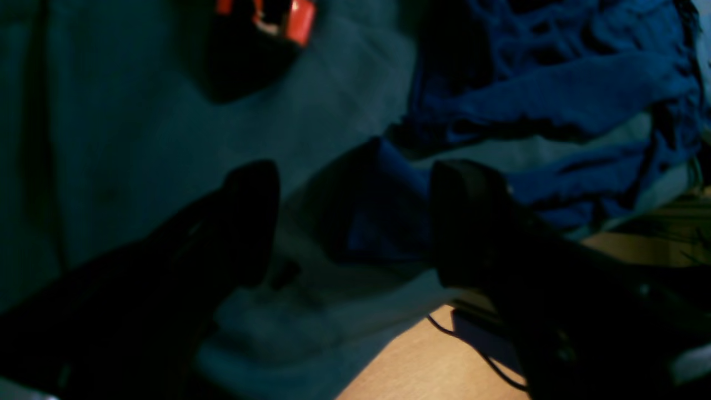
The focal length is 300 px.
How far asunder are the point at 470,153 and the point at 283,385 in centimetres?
18.7

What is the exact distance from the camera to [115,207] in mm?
124

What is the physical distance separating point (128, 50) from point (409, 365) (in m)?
1.26

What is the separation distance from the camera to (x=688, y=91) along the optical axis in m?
0.36

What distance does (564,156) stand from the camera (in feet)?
0.87

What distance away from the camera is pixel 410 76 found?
0.19 metres

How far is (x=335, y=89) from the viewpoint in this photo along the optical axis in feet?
0.55

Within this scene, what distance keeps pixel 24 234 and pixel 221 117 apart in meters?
0.09

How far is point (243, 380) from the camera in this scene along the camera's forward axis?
0.477ft

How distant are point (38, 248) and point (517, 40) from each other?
30.0cm

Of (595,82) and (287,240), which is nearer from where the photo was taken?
(287,240)

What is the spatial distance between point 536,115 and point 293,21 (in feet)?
0.65

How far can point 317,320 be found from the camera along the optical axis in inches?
6.48

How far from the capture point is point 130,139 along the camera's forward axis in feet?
0.41

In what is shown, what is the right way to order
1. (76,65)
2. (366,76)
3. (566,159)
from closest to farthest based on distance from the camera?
(76,65) → (366,76) → (566,159)

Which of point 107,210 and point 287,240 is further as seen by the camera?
point 287,240

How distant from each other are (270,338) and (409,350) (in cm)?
114.4

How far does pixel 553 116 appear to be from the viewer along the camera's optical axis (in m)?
0.25

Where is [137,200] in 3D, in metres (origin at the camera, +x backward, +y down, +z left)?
(-0.127, -0.001, 0.095)

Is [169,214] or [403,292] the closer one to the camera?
[169,214]

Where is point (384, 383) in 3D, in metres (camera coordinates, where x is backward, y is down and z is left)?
(-1.097, 0.655, -0.085)

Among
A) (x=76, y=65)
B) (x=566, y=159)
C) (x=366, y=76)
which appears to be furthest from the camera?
(x=566, y=159)

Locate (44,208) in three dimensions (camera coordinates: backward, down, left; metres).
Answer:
(-0.114, 0.002, 0.122)
